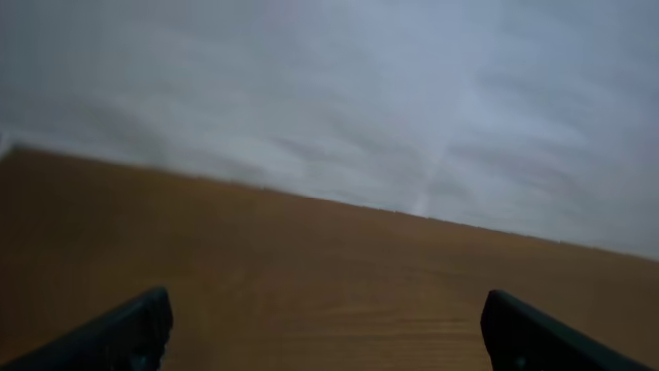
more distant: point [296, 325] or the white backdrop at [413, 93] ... The white backdrop at [413, 93]
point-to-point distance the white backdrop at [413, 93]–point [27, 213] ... 634 millimeters
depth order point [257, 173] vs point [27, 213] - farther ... Point [257, 173]
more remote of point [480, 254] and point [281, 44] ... Point [480, 254]
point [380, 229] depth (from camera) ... 647 millimeters
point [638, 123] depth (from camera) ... 612 millimeters
